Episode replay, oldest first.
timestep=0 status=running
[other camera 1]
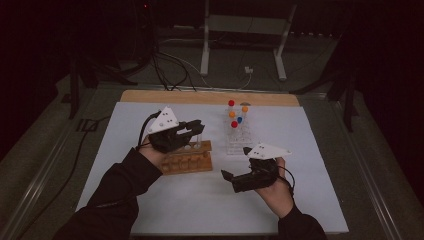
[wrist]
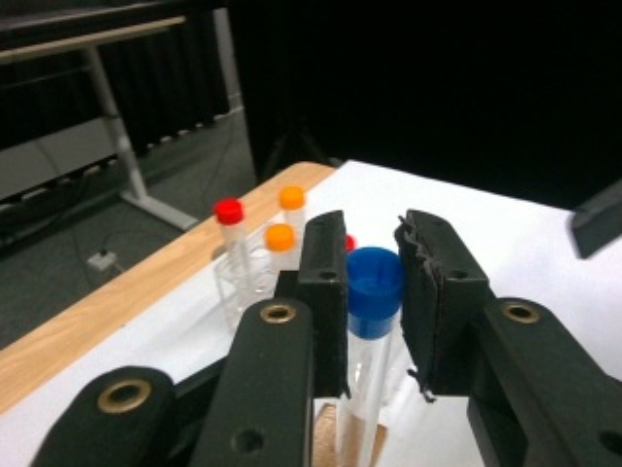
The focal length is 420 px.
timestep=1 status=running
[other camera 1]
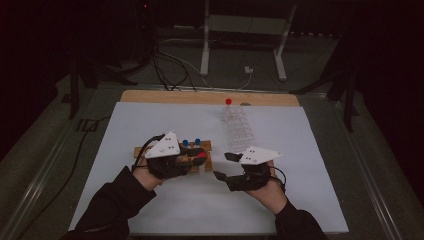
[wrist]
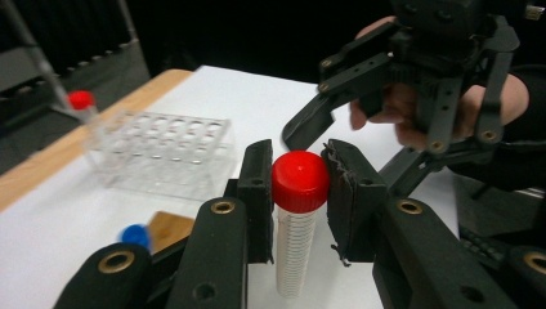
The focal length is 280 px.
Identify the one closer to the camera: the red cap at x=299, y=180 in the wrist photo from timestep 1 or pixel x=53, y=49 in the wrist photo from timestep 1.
The red cap at x=299, y=180 in the wrist photo from timestep 1.
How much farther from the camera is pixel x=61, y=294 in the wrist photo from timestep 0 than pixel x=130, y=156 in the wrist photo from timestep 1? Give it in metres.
1.10m.
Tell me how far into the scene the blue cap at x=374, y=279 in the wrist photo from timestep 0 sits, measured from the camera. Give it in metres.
0.09m.
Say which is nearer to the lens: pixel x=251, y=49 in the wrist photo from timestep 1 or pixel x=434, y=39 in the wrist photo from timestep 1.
Pixel x=434, y=39 in the wrist photo from timestep 1.
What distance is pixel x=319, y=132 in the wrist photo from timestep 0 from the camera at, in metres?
1.49m.
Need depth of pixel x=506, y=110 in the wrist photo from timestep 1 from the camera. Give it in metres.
0.23m.
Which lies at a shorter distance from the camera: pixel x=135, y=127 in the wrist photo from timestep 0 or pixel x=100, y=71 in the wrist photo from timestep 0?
Pixel x=100, y=71 in the wrist photo from timestep 0.
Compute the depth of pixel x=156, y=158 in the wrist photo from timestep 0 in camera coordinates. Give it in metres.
2.26m.
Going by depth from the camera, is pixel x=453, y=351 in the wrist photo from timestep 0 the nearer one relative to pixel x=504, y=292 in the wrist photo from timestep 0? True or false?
True.
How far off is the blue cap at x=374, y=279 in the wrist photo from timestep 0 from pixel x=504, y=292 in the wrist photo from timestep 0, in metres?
0.35m.
